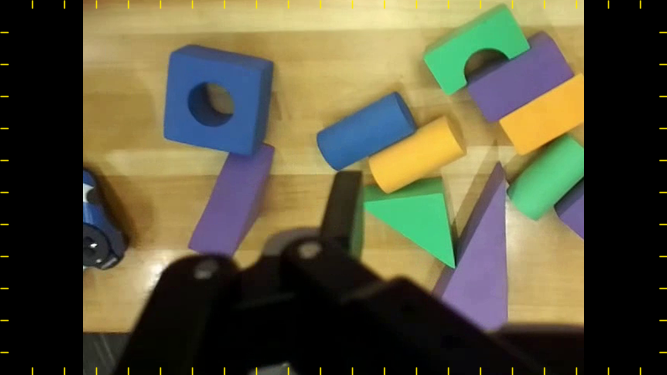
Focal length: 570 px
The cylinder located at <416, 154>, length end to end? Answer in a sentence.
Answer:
At full length, the cylinder located at <416, 154> measures close to 3.1 in.
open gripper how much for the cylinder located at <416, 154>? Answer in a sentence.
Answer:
To fit around the cylinder located at <416, 154>, the fingers should spread 1.4 in.
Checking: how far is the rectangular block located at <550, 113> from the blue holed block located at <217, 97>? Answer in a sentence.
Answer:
distance from the rectangular block located at <550, 113> to the blue holed block located at <217, 97> is roughly 11.1 in
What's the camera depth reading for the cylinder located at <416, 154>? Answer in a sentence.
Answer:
Seen from the camera, the cylinder located at <416, 154> lies at a depth of 18.1 in.
